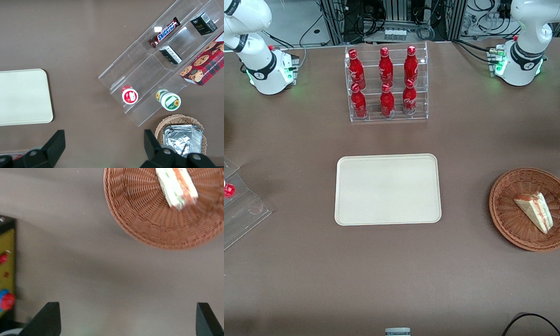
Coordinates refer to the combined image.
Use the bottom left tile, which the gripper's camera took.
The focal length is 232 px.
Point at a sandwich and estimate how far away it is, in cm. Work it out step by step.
Pixel: (173, 174)
Edge pixels: (159, 181), (186, 168)
Size in the image = √((186 − 159)² + (181 − 168)²) = 30 px
Actual size ≈ 5.5 cm
Distance = focal length × actual size ÷ size in the image = 232 × 5.5 ÷ 30 = 42.5 cm
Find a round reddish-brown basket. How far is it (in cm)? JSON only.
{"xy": [128, 199], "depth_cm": 53.5}
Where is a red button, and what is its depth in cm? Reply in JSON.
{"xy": [8, 301], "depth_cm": 58.9}
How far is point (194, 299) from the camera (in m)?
0.62
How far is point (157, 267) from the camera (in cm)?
60.0
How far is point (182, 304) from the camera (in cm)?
63.3
